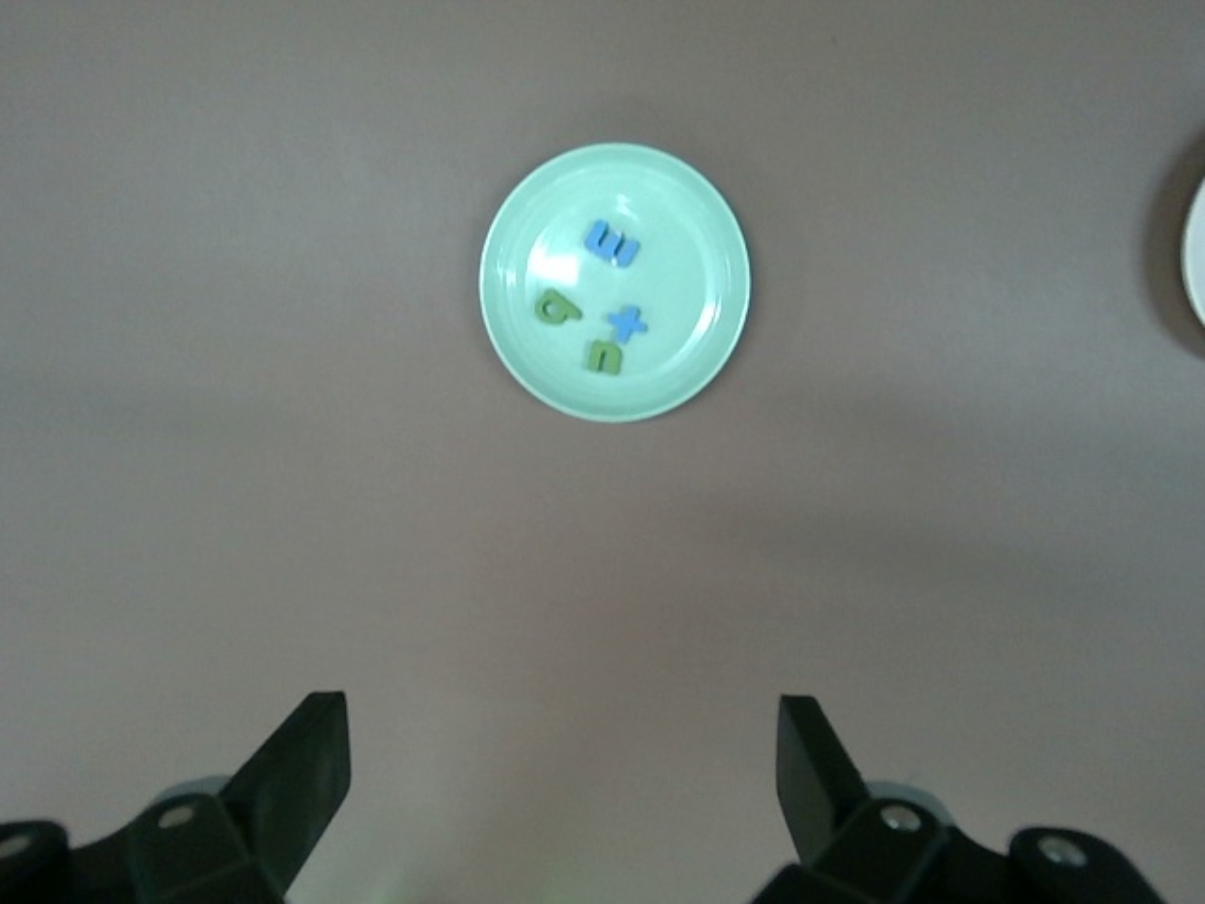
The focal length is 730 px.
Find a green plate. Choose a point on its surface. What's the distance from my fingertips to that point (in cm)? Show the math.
Where the fingertips would meet: pixel (562, 736), depth ≈ 16.4 cm
Green plate: pixel (733, 283), depth ≈ 53.9 cm
Forward = object depth - fingertip depth = 53.9 - 16.4 = 37.5 cm
Right of the fingertips ≈ 10.3 cm
Down from the fingertips ≈ -19.3 cm
Straight-line distance = √(forward² + right² + down²) = √(37.5² + 10.3² + (-19.3)²) = 43.4 cm
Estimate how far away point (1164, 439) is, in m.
0.57
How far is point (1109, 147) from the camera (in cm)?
52.7
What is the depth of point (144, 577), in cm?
63.1
